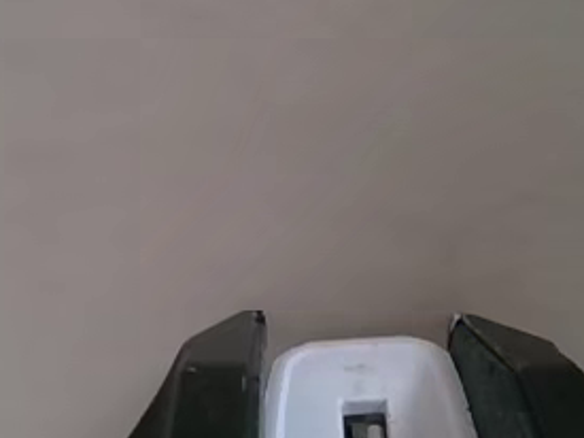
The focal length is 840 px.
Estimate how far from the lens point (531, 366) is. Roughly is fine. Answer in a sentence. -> Point (531, 366) sits about 3 inches away.
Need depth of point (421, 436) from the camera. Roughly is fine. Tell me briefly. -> 3 inches.
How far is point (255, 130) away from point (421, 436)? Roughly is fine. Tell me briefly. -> Estimated: 2 inches.
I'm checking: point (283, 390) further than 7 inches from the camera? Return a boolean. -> False
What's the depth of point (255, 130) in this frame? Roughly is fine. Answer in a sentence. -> The depth is 4 inches.
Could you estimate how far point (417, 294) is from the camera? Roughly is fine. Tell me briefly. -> Around 4 inches.
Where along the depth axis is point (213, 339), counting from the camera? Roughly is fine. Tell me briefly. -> Looks like 4 inches.
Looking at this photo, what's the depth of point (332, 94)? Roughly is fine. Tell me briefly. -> Roughly 4 inches from the viewpoint.
